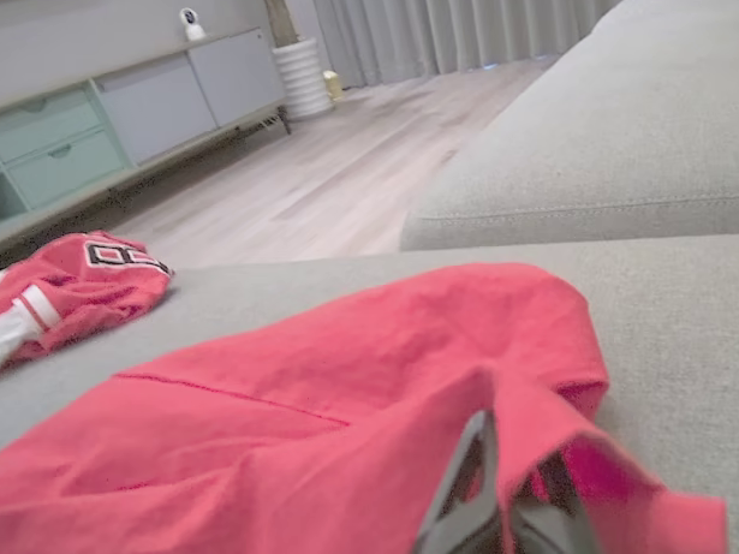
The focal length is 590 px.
(1) What is the depth value of the point at [120, 393]?
A. 5.9 in
B. 9.0 in
C. 13.8 in
D. 3.9 in
Solution: B. 9.0 in
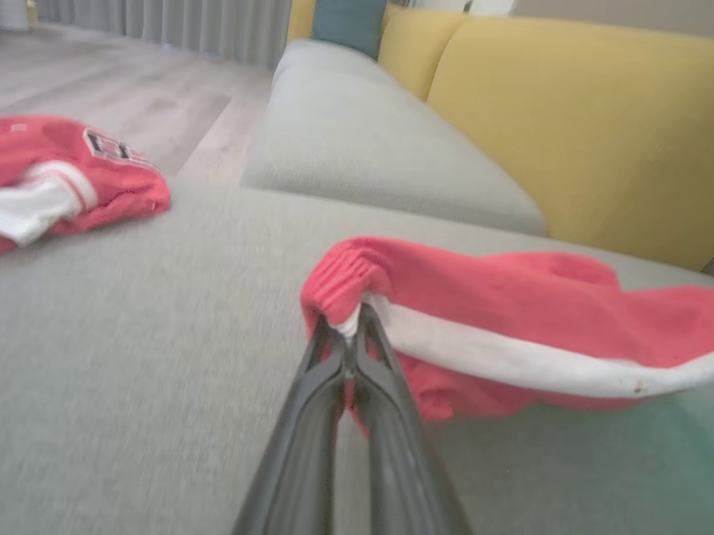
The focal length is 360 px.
(2) What is the depth value of the point at [680, 458]?
A. 86.4 in
B. 18.5 in
C. 8.5 in
D. 39.9 in
Solution: C. 8.5 in
